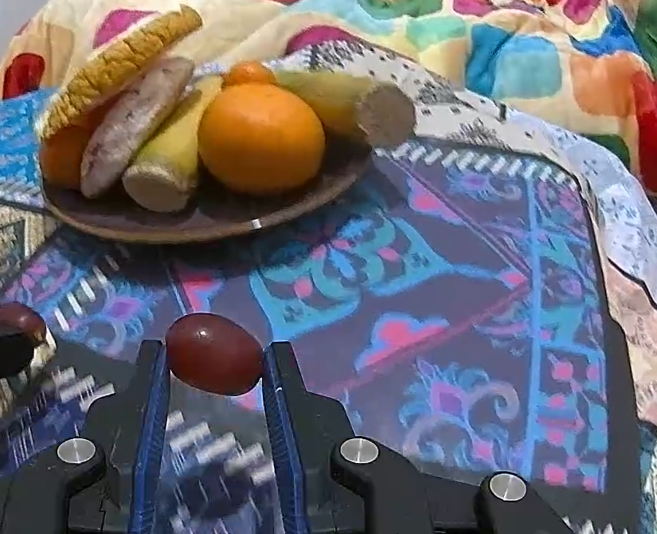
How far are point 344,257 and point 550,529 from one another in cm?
17.0

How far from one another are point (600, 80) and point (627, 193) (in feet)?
0.43

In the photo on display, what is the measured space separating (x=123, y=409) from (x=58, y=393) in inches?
4.00

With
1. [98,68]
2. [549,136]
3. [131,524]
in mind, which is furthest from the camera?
[549,136]

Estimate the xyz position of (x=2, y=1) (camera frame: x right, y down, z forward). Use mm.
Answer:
(-1023, -883, 1183)

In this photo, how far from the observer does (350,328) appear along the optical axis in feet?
0.65

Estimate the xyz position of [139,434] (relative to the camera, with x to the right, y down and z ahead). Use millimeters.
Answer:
(-32, 31, 80)

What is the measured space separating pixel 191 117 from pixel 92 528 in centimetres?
22.7

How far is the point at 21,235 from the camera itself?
0.23 m

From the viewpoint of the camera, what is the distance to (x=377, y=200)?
254mm

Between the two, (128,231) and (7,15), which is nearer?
(128,231)

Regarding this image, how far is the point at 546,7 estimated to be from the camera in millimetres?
817

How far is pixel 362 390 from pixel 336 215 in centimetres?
9.9

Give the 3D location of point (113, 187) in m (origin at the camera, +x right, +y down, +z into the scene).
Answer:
(-0.112, -0.042, 0.239)

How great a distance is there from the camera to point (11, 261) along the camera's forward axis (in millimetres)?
218

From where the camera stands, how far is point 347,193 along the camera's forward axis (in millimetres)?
258

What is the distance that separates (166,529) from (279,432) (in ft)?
0.24

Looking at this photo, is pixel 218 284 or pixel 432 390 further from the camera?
pixel 218 284

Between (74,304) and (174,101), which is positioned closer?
(74,304)

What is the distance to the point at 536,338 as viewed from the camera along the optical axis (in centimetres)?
19.2

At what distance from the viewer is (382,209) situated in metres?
0.25

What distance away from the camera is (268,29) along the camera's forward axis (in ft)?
1.61

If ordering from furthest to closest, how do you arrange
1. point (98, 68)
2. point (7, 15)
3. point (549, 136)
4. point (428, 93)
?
point (7, 15), point (549, 136), point (428, 93), point (98, 68)
